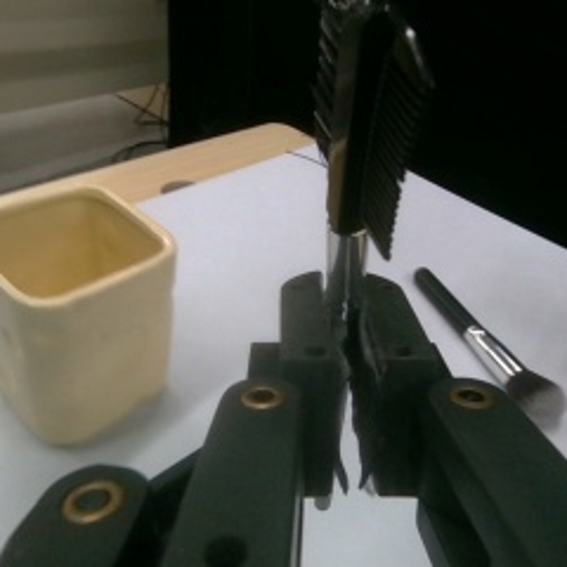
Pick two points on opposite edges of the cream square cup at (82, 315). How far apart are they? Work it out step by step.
True size ≈ 12.7 cm
Edge pixels: (50, 193), (112, 424)
Size in pixels = sqrt((112 - 50)^2 + (424 - 193)^2) = 239 px
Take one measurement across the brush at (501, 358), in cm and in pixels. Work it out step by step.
True size ≈ 15.6 cm
Edge pixels: (416, 273), (558, 415)
Size in pixels = sqrt((558 - 416)^2 + (415 - 273)^2) = 201 px
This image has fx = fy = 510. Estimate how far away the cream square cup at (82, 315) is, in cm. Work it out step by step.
Distance = focal length * true size / size in pixels = 510 * 12.7 / 239 = 27.1 cm
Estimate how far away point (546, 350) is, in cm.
41.9
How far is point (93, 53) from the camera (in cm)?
152.8
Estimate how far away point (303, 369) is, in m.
0.078
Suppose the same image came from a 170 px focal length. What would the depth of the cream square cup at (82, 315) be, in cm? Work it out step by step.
Distance = focal length * true size / size in pixels = 170 * 12.7 / 239 = 9.0 cm
